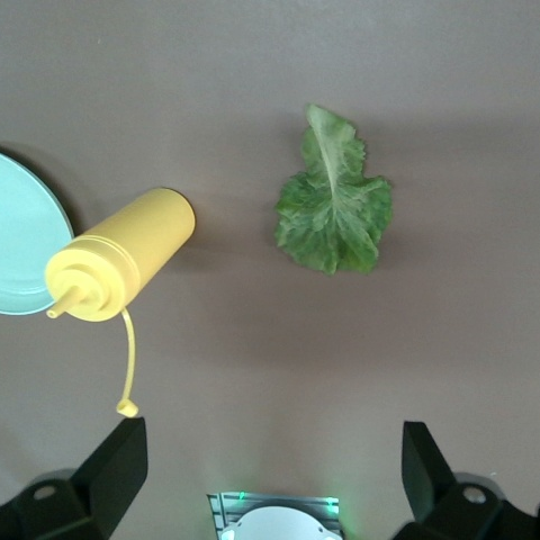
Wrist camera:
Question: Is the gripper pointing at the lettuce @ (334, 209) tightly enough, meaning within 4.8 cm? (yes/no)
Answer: No

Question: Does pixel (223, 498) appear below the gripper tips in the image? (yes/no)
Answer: Yes.

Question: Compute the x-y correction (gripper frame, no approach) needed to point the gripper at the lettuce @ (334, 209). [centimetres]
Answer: It's 4.0 cm right and 9.0 cm up in the gripper's frame.

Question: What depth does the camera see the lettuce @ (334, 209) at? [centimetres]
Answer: Its depth is about 42.8 cm.

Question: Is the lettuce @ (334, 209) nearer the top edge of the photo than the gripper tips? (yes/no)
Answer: Yes.

